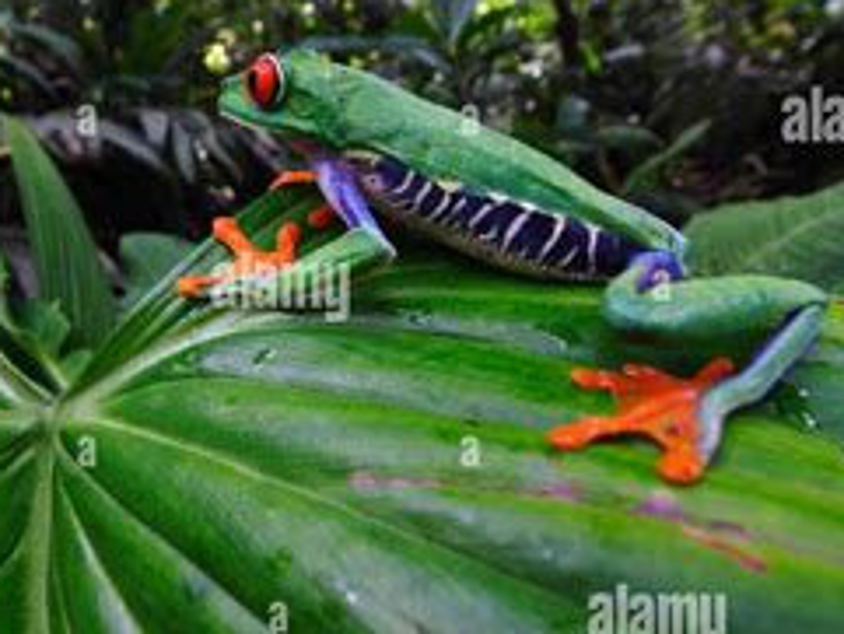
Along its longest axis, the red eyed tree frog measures 0.062m.
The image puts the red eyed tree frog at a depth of 0.115m.
